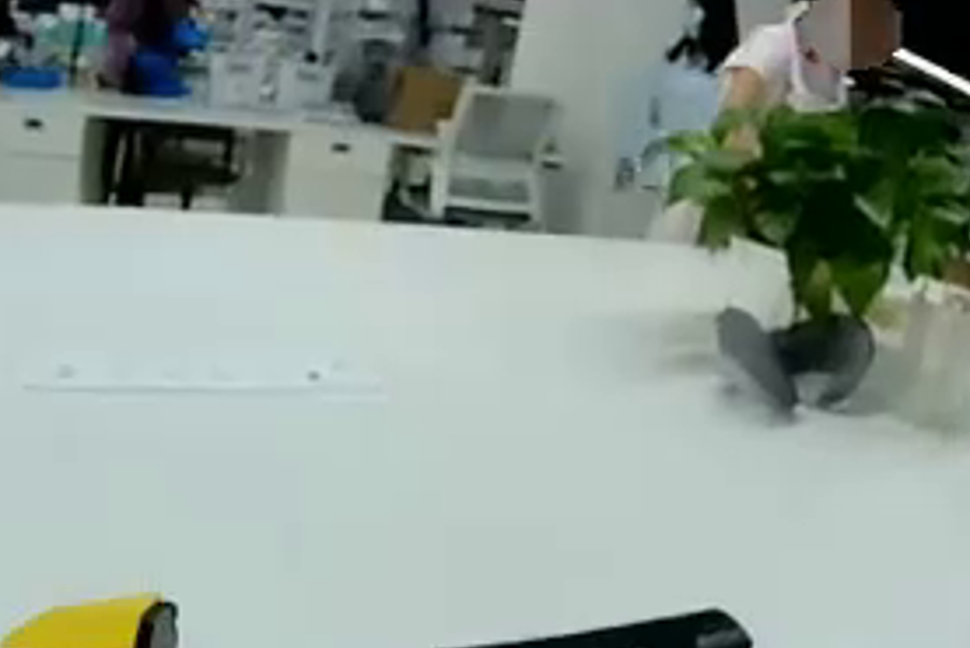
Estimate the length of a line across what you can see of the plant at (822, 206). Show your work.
Real size ≈ 21.8 cm
Edge pixels: (819, 112), (826, 315)
Size in pixels = √((826 - 819)² + (315 - 112)²) = 203 px
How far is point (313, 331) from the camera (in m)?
0.639
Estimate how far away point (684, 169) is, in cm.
77.2
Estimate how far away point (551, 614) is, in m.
0.336
